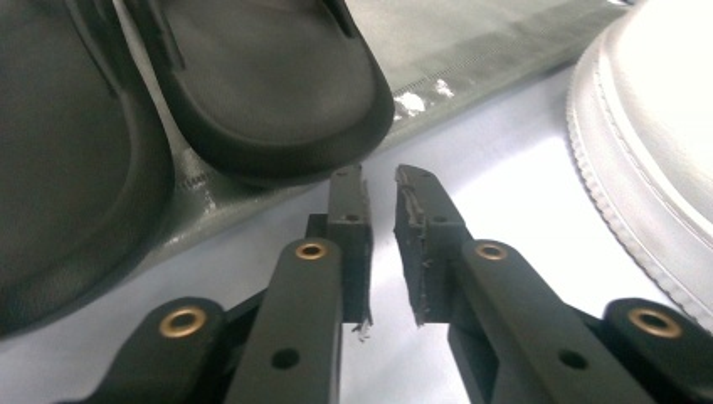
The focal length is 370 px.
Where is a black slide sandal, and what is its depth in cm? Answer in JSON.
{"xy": [271, 76], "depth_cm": 14.7}
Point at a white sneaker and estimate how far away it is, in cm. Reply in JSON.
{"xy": [639, 105], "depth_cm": 14.1}
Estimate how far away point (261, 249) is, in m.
0.14
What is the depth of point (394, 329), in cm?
12.5
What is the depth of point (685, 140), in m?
0.13
